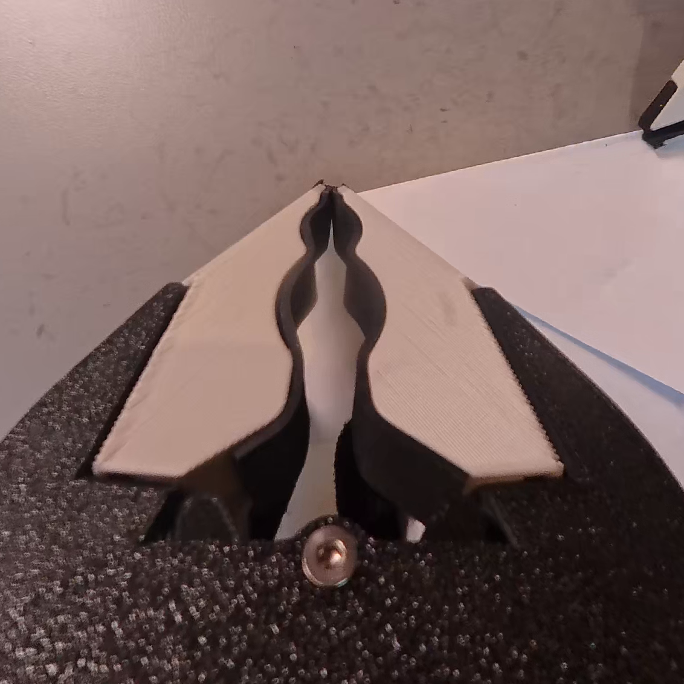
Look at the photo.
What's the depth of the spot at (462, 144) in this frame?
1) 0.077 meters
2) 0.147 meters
2
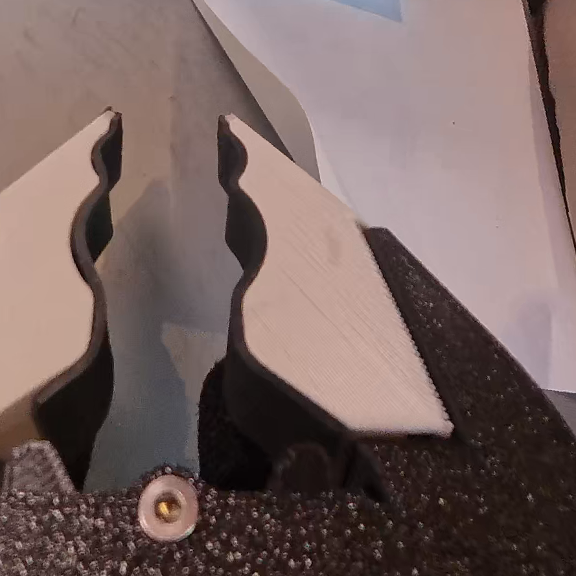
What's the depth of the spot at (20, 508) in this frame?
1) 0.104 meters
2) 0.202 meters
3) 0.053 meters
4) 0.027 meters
3
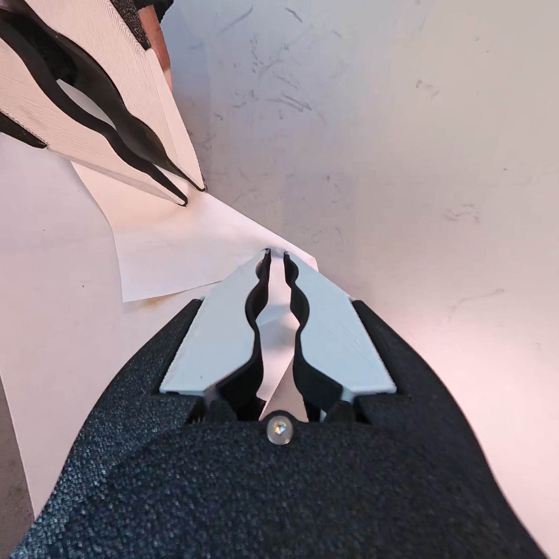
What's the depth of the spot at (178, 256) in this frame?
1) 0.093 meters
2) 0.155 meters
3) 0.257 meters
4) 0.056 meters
2
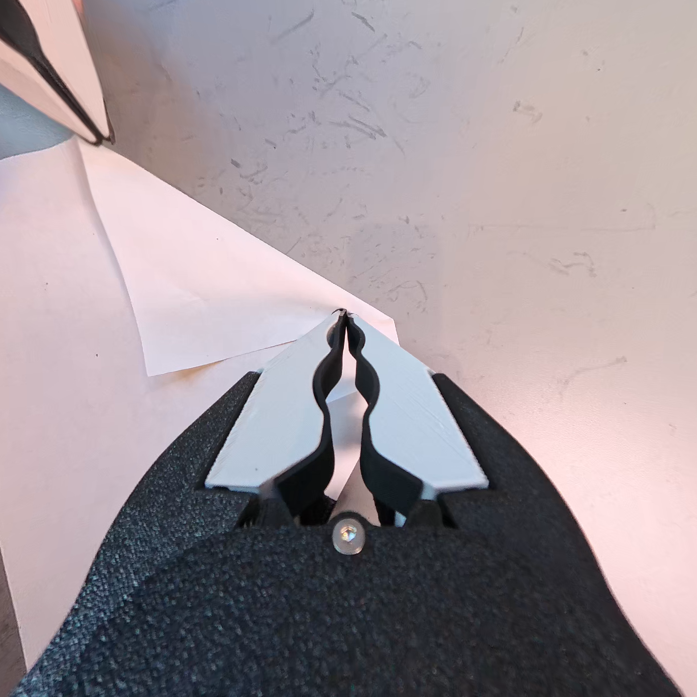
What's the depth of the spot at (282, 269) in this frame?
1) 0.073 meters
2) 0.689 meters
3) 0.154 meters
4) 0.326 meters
3
